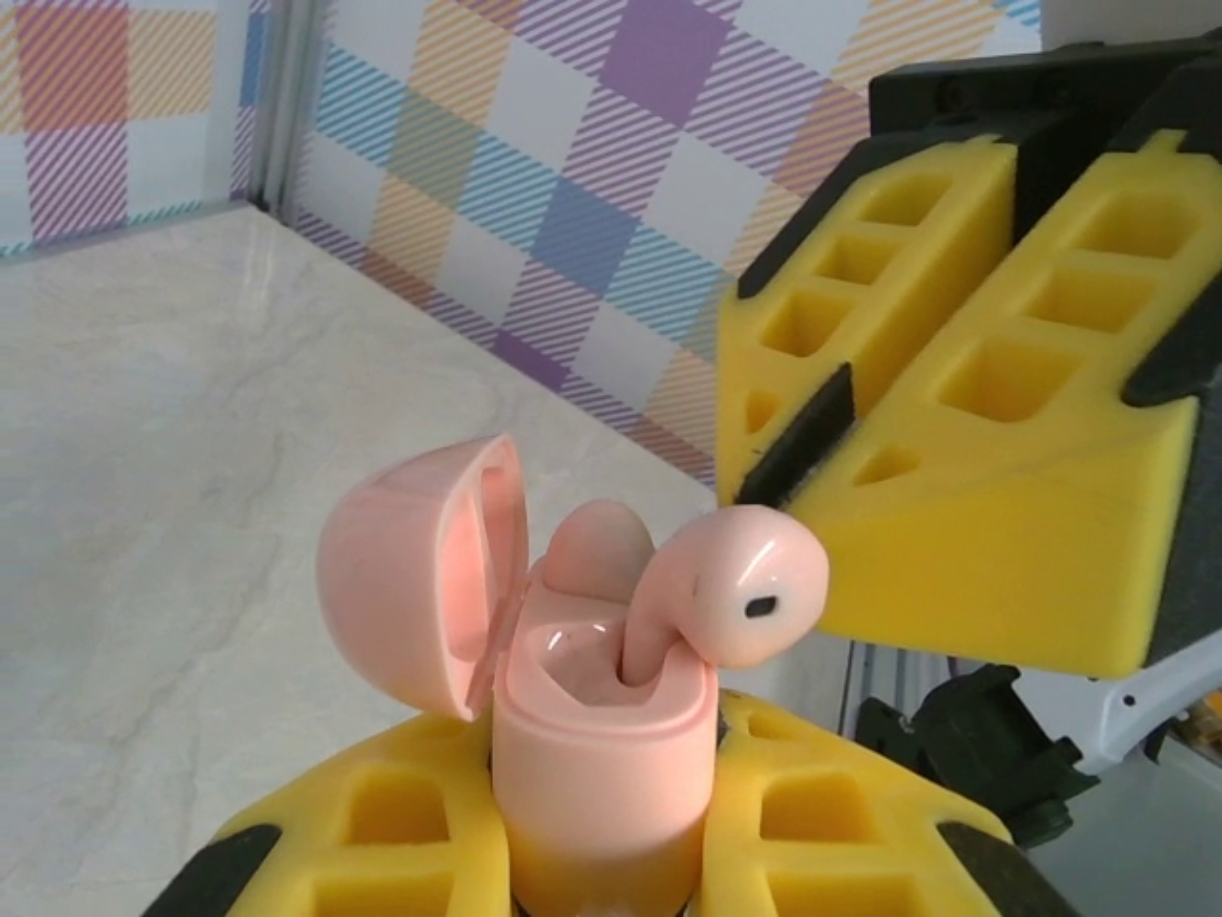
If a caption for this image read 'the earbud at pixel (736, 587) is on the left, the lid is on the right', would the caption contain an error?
yes
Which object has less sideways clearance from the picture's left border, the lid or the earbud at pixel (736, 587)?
the lid
